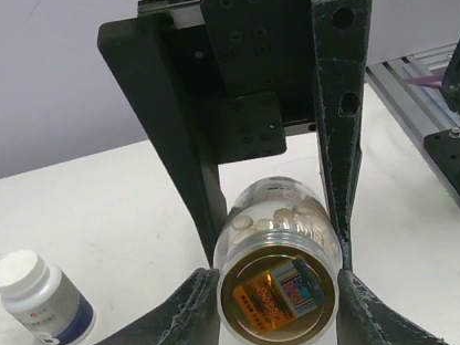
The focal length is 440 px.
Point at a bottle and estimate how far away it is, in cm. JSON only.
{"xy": [40, 296], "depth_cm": 34.2}
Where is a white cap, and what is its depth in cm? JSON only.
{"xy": [20, 269], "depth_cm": 33.7}
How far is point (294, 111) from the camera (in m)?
0.211
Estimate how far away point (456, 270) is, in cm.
36.8
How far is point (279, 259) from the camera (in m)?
0.133
